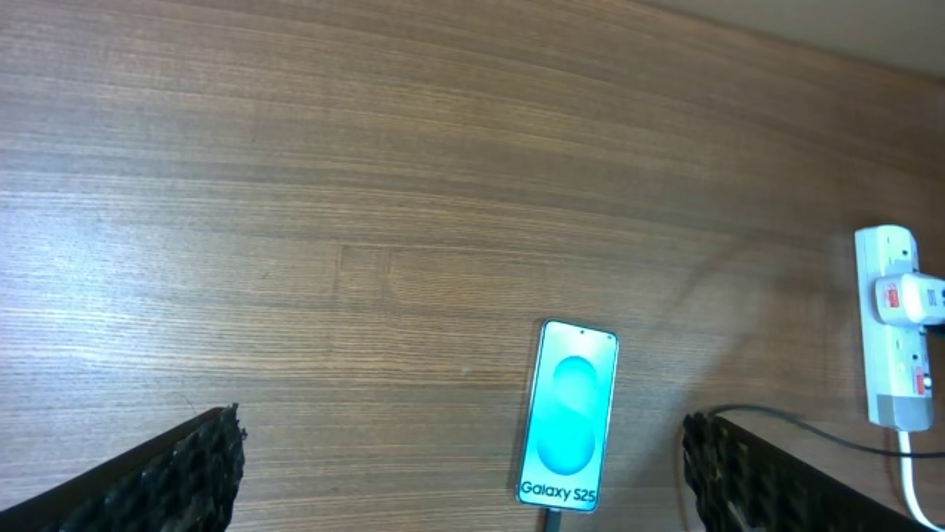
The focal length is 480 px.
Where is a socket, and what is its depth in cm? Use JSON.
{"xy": [888, 250], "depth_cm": 49.1}
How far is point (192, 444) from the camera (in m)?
0.081
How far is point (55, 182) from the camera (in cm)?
33.1
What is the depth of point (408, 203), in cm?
39.4
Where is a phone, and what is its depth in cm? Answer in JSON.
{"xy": [576, 367], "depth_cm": 39.9}
